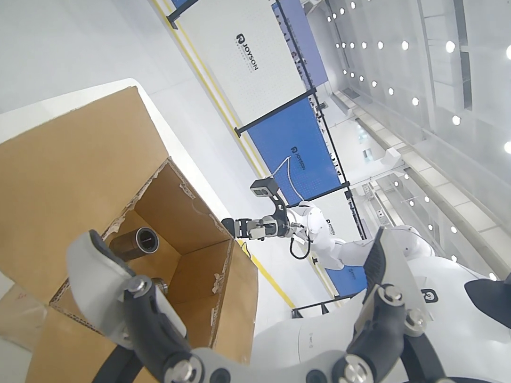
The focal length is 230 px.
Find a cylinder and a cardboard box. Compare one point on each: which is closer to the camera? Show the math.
Cylinder: at (141, 242), depth ≈ 42.5 cm
Cardboard box: at (97, 167), depth ≈ 24.5 cm
Depths: 24.5 < 42.5
Closer to the camera: cardboard box
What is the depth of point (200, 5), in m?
2.271
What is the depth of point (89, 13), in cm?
131.5
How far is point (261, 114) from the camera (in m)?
2.897
